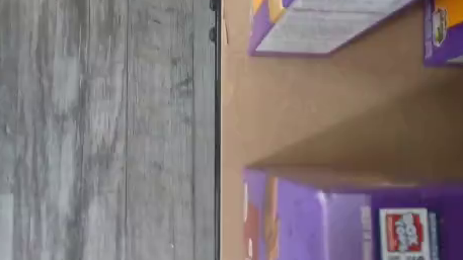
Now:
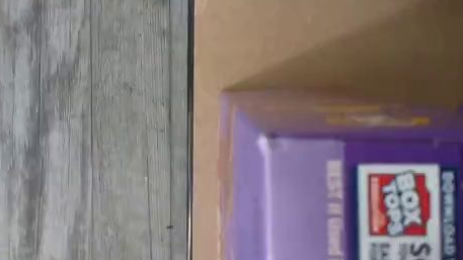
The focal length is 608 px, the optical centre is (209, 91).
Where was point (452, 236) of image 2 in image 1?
[436, 251]
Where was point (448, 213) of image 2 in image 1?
[433, 238]
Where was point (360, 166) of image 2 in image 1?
[380, 209]
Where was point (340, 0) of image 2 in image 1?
[338, 94]
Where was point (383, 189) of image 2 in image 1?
[395, 223]
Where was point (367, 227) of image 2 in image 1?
[386, 246]
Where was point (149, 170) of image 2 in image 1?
[175, 239]
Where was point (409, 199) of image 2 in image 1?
[410, 229]
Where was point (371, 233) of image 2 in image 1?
[388, 250]
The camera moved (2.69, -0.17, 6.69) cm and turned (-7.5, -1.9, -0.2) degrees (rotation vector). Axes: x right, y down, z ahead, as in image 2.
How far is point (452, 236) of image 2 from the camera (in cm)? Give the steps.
Same point in image 1: (436, 251)
Lens distortion: small
Without the rotation = (436, 251) rotated by (7.5, 1.9, 0.2) degrees = (453, 171)
Disparity in y = 171 - 236 = -65 px
Pixels from centre = 171 - 91 = 80 px
Depth = (focal length * move down - pixels from centre * move ahead) / disparity = (608 * (-0.17) - 80 * 6.69) / (-65) = (-103.36 - 535.2) / (-65) = -638.56 / (-65) = 9.8 cm
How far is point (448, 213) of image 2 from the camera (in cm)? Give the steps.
Same point in image 1: (433, 238)
Lens distortion: small
Without the rotation = (433, 238) rotated by (7.5, 1.9, 0.2) degrees = (450, 158)
Disparity in y = 158 - 213 = -55 px
Pixels from centre = 158 - 91 = 67 px
Depth = (focal length * move down - pixels from centre * move ahead) / disparity = (608 * (-0.17) - 67 * 6.69) / (-55) = (-103.36 - 448.23) / (-55) = -551.59 / (-55) = 10.0 cm
